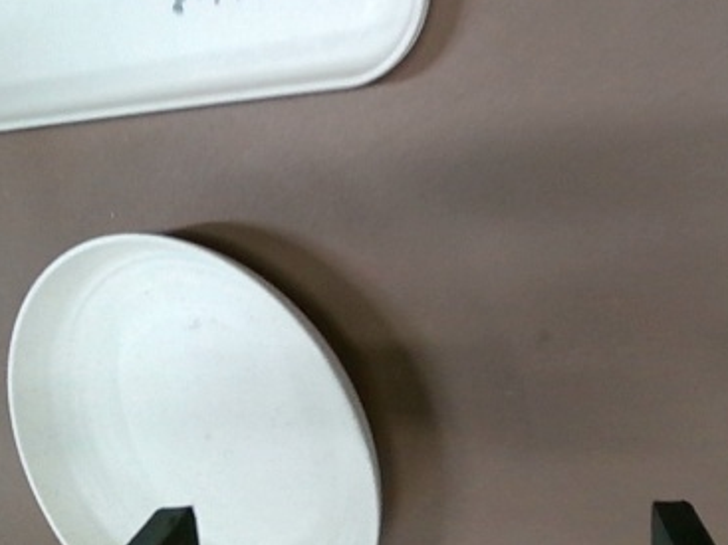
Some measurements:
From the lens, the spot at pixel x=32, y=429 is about 40 cm away.
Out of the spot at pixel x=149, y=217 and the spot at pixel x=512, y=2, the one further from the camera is the spot at pixel x=149, y=217.
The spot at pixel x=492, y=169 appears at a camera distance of 26 cm.
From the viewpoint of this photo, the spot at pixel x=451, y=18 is 26 cm away.
